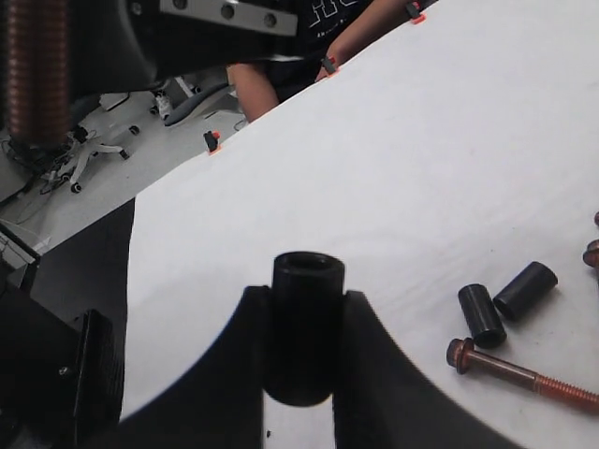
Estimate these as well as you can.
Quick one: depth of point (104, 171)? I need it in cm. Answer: ~350.7 cm.
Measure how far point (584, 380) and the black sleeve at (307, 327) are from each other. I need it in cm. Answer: ~19.5 cm.
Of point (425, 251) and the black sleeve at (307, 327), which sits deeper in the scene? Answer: Point (425, 251).
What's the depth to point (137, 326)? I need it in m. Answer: ~0.439 m.
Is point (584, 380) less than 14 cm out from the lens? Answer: No.
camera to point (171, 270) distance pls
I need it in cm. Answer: ~48.1 cm.
